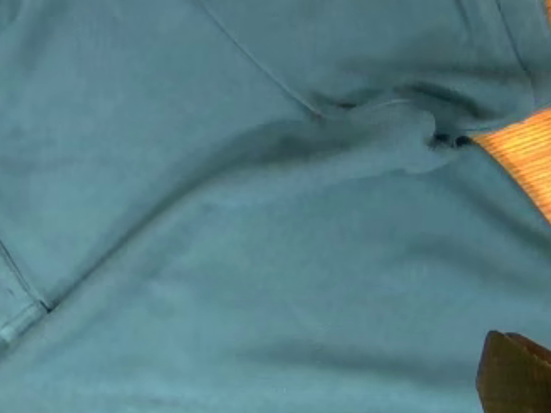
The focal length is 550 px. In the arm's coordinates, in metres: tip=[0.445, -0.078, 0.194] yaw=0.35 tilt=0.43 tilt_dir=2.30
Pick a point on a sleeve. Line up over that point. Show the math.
Sleeve: pixel (488, 7)
Where the gripper would land: (295, 210)
Offset right in the image ≈ 0.095 m
Offset up in the image ≈ 0.105 m
Image right, in the arm's axes = (cos(yaw), sin(yaw)) = (cos(0.35), sin(0.35)) = (0.939, 0.343)
Image up, in the arm's axes = (-sin(yaw), cos(yaw)) = (-0.343, 0.939)
Move = offset right × image right + offset up × image up = 0.095 × (0.939, 0.343) + 0.105 × (-0.343, 0.939) = (0.053, 0.131) m
Goal = tip + move = (0.445, -0.078) + (0.053, 0.131) = (0.498, 0.053) m
Distance to move = √(0.053² + 0.131²) = 0.141 m
Lined up before moving (within 0.02 m)? 0.141 ≥ 0.02, so no
